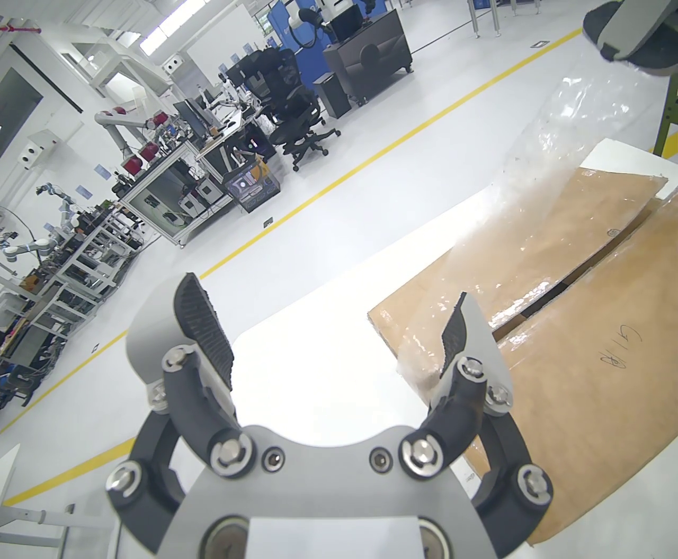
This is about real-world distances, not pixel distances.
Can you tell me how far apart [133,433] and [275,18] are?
505.4 cm

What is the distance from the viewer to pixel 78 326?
12.353ft

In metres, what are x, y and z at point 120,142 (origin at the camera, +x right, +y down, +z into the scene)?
(-2.483, -1.651, 2.819)

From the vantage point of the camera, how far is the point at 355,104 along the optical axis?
3247 mm

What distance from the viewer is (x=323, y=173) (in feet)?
8.199

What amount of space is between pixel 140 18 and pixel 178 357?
8.385 m

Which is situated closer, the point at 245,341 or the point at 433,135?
the point at 245,341

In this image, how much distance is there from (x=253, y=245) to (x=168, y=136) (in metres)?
1.995

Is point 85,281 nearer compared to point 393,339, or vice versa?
point 393,339

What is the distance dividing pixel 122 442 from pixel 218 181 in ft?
8.595

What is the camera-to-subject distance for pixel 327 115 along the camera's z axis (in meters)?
3.501

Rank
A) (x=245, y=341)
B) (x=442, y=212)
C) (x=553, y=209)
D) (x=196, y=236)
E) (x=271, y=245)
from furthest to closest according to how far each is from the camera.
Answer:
(x=196, y=236)
(x=271, y=245)
(x=442, y=212)
(x=245, y=341)
(x=553, y=209)

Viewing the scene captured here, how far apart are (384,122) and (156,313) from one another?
296.6 cm

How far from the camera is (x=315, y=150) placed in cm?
295.0

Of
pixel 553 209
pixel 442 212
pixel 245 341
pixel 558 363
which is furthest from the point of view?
pixel 442 212

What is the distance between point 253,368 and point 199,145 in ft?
10.072

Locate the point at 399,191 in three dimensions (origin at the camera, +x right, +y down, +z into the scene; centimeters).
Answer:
(47.6, -63.1, 174.3)

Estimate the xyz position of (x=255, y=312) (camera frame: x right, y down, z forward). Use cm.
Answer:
(-52.1, 20.4, 175.3)

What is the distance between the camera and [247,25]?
447.3 centimetres

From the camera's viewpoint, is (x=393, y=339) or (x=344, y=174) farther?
(x=344, y=174)

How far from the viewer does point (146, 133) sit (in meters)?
3.183

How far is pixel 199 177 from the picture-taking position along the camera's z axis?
3268 millimetres

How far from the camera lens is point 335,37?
110.45 inches
